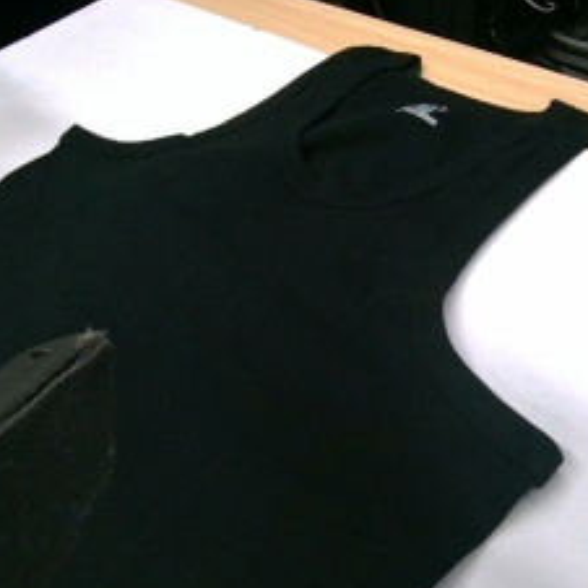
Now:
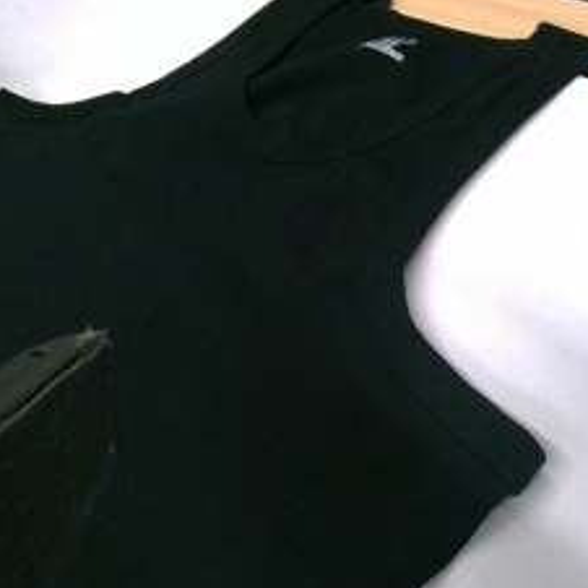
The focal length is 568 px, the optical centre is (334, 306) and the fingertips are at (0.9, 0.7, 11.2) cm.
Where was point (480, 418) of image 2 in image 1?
[507, 424]
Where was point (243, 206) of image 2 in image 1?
[299, 242]
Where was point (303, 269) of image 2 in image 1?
[355, 298]
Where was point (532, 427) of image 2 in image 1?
[550, 434]
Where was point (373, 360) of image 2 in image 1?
[418, 376]
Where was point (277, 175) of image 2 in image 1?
[328, 216]
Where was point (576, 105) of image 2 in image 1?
[585, 173]
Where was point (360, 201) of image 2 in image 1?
[403, 243]
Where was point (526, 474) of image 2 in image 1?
[547, 471]
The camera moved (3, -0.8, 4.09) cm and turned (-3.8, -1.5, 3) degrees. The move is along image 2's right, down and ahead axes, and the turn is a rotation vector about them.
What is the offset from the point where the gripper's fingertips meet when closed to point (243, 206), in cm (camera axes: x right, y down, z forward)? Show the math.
In image 1: (299, 242)
Lens distortion: small
Corrected for the turn = (299, 242) rotated by (3.8, 1.5, -3) degrees = (309, 205)
Shift in x = 309 - 243 = 66 px
Pixels from centre = 309 - 334 = -25 px
Depth = (focal length * move right - pixels from centre * move ahead) / shift = (568 * 3 - (-25) * 4.09) / 66 = (1704 - (-102.25)) / 66 = 1806.25 / 66 = 27.4 cm
Right of the camera = (x - centre x) * depth / focal length = (243 - 334) * 27.4 / 568 = -4.4 cm
Down from the camera = (y - centre y) * depth / focal length = (206 - 306) * 27.4 / 568 = -4.8 cm
Offset = (right, down, depth) - fingertips = (-4.4, -4.8, 27.4) - (0.9, 0.7, 11.2) = (-5.3, -5.5, 16.2) cm
Between the fingers? no
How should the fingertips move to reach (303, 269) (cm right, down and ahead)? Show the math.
In image 1: (355, 298)
Lens distortion: small
Corrected for the turn = (355, 298) rotated by (3.8, 1.5, -3) degrees = (369, 259)
Shift in x = 369 - 303 = 66 px
Pixels from centre = 369 - 334 = 35 px
Depth = (focal length * move right - pixels from centre * move ahead) / shift = (568 * 3 - 35 * 4.09) / 66 = (1704 - 143.15) / 66 = 1560.85 / 66 = 23.6 cm
Right of the camera = (x - centre x) * depth / focal length = (303 - 334) * 23.6 / 568 = -1.3 cm
Down from the camera = (y - centre y) * depth / focal length = (269 - 306) * 23.6 / 568 = -1.5 cm
Offset = (right, down, depth) - fingertips = (-1.3, -1.5, 23.6) - (0.9, 0.7, 11.2) = (-2.2, -2.2, 12.4) cm
Between the fingers? no
